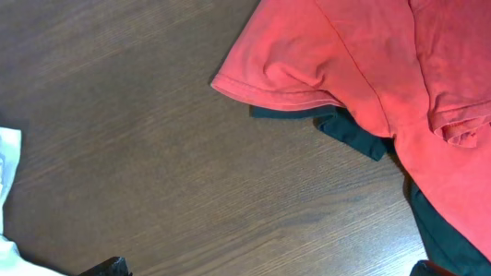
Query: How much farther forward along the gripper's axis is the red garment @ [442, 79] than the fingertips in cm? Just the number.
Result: 26.5
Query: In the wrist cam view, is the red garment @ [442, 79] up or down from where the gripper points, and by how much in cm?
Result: 2.1 up
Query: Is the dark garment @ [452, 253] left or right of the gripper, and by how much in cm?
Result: 19.8 right
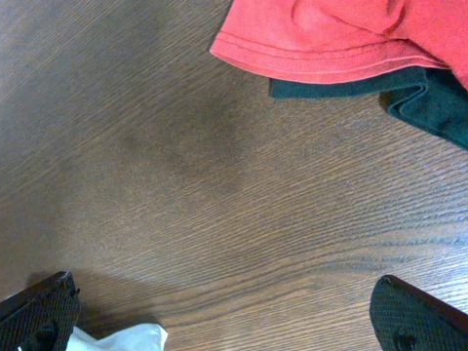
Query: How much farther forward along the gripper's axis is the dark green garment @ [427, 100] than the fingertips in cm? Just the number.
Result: 11.8
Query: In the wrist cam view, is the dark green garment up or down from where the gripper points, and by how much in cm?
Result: 3.3 up
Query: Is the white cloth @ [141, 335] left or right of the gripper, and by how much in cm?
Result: 7.4 left
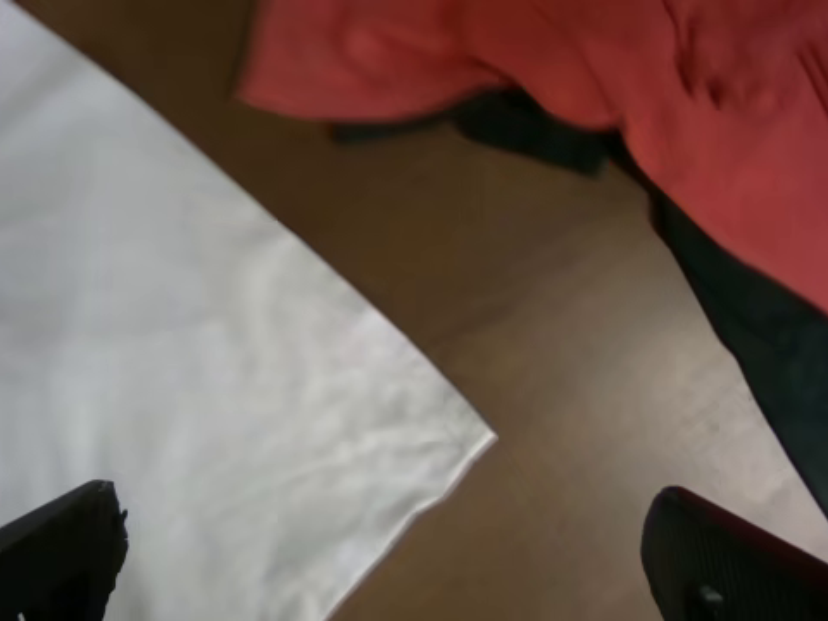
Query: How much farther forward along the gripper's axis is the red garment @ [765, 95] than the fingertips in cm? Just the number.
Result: 26.0
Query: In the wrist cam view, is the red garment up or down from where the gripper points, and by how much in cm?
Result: 5.1 up
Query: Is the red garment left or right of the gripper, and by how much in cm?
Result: 21.1 right
